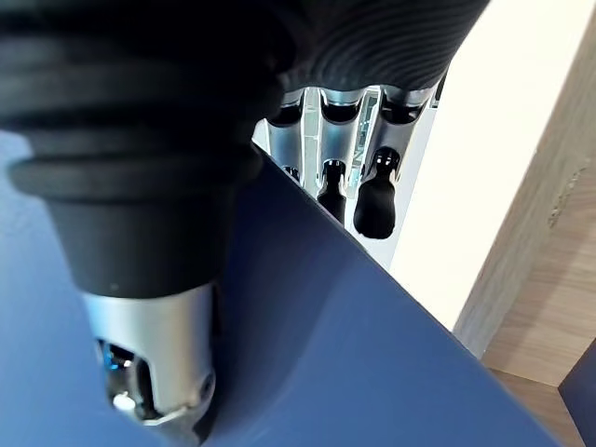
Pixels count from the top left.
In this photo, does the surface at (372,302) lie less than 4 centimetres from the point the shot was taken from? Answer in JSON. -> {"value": false}
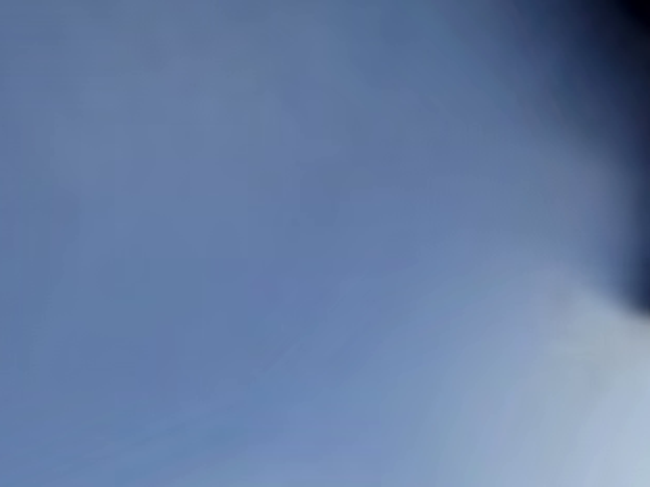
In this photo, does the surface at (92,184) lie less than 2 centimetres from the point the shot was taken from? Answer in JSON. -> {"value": false}
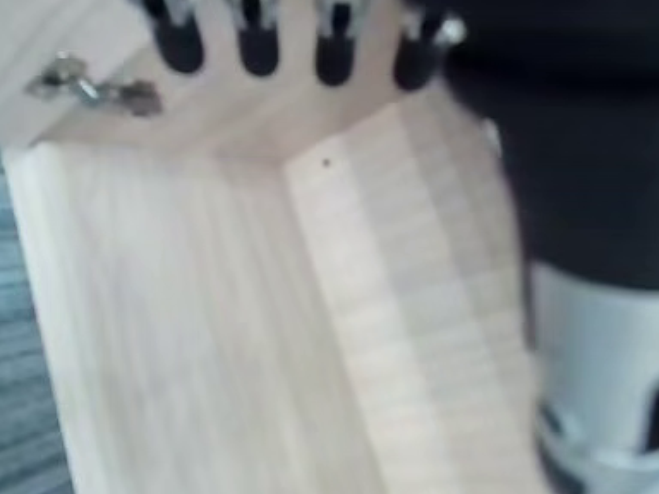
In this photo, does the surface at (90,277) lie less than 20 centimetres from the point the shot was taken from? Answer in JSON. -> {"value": false}
